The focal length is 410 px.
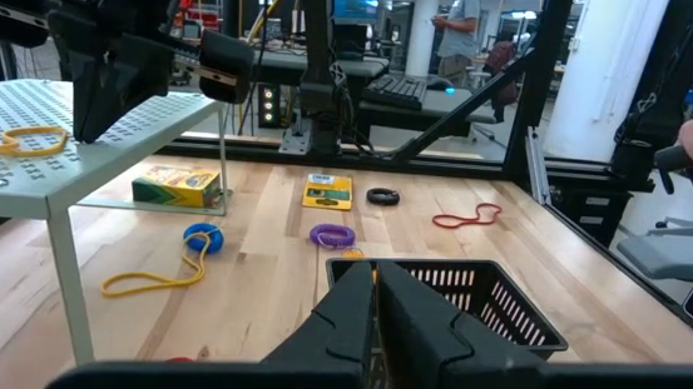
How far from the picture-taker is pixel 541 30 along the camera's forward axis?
2.309ft

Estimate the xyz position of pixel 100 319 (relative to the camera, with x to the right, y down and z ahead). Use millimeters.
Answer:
(-203, 104, 326)

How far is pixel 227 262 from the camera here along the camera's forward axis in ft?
1.404

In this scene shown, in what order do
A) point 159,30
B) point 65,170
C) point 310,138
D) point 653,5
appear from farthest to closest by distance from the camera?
point 653,5
point 310,138
point 159,30
point 65,170

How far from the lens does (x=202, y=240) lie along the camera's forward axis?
1.473ft

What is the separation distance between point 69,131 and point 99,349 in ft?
0.531

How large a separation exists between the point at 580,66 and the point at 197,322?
4.116 m

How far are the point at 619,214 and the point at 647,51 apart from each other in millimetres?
3438

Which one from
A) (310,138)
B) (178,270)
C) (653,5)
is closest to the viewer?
(178,270)

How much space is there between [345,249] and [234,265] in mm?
129

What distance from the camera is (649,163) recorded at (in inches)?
31.67

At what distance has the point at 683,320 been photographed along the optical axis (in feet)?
1.332

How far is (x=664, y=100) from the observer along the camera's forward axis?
0.751 meters

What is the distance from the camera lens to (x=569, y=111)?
3.755m

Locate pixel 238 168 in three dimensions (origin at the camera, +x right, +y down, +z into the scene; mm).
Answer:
(-191, -46, 716)

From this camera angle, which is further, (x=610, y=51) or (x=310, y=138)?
(x=610, y=51)

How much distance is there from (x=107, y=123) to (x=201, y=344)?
0.178 meters

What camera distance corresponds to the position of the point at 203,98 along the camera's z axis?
1.483ft

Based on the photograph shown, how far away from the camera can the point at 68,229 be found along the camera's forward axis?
0.648 feet

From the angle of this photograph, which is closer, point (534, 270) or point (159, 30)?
point (159, 30)

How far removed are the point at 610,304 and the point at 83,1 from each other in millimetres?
538

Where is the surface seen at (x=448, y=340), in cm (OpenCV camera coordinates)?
(1.6, 2.3, 6.4)

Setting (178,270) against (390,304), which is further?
(178,270)
